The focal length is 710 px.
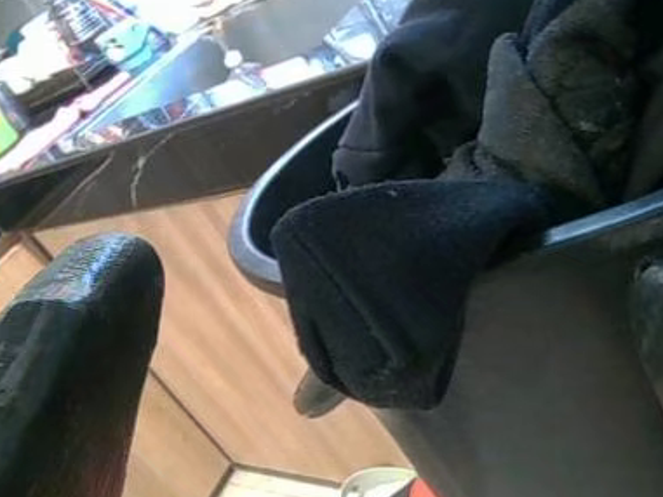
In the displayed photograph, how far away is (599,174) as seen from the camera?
0.624 feet

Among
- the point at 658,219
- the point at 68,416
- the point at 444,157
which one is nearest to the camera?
the point at 68,416

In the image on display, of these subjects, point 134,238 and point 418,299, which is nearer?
point 134,238

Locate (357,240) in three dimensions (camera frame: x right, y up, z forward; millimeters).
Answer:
(6, 2, 172)

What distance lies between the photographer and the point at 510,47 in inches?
7.95

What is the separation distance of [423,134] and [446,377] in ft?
0.373

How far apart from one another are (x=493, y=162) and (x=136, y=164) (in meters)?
0.784

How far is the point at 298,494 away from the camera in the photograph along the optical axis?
42.08 inches

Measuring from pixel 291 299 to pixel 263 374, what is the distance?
0.851 m

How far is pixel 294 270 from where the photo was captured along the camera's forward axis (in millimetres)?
178

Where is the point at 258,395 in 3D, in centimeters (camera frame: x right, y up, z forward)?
(-10.5, -21.1, 104.3)

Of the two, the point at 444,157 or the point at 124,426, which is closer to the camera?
the point at 124,426

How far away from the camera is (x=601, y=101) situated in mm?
185

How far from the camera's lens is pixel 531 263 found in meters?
0.177

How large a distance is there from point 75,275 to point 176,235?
884mm

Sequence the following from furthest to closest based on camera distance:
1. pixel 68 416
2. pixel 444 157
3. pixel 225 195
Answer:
pixel 225 195, pixel 444 157, pixel 68 416

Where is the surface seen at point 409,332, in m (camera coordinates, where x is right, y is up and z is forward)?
(0.019, -0.020, 0.172)

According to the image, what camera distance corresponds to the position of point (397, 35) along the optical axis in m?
0.260

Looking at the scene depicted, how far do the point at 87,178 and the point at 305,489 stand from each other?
1.802 ft

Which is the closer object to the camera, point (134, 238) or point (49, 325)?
point (49, 325)

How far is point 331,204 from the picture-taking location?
0.567 feet

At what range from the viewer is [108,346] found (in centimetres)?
7.9
